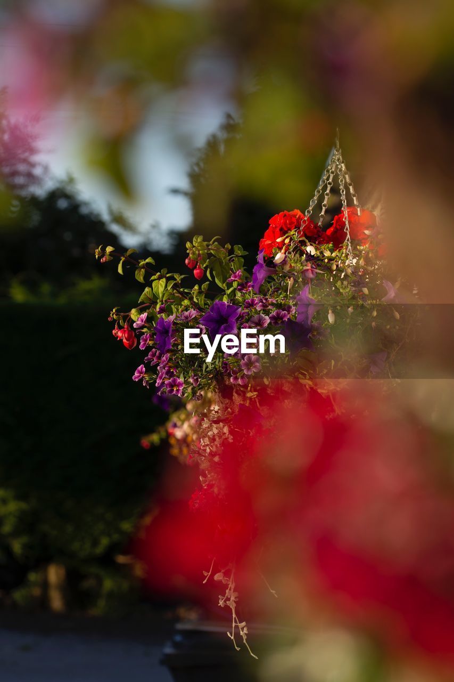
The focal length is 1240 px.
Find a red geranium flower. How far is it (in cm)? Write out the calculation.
Location: (286, 227)
Opposite edges: (259, 243), (310, 219)
Span in pixels = √((310 − 259)² + (243 − 219)²) = 56 px
Real span ≈ 11.8 cm
Distance = focal length × real span ÷ span in pixels = 1240 × 11.8 ÷ 56 = 261.3 cm
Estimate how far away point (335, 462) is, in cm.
179.9
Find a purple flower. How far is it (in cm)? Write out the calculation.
Location: (305, 307)
Opposite edges: (306, 284), (306, 325)
Span in pixels = 325 − 284 = 41 px
Real span ≈ 7.4 cm
Distance = focal length × real span ÷ span in pixels = 1240 × 7.4 ÷ 41 = 223.8 cm
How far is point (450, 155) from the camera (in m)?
1.74
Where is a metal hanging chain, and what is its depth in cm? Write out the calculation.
Location: (344, 202)
Opposite edges: (338, 149), (350, 261)
Span in pixels = √((350 − 338)² + (261 − 149)²) = 113 px
Real span ≈ 22.2 cm
Distance = focal length × real span ÷ span in pixels = 1240 × 22.2 ÷ 113 = 243.6 cm
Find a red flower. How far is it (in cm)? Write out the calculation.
Location: (353, 226)
Opposite edges: (324, 238), (374, 216)
Span in pixels = √((374 − 324)² + (238 − 216)²) = 55 px
Real span ≈ 11.4 cm
Distance = focal length × real span ÷ span in pixels = 1240 × 11.4 ÷ 55 = 257.0 cm
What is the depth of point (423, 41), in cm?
145.6
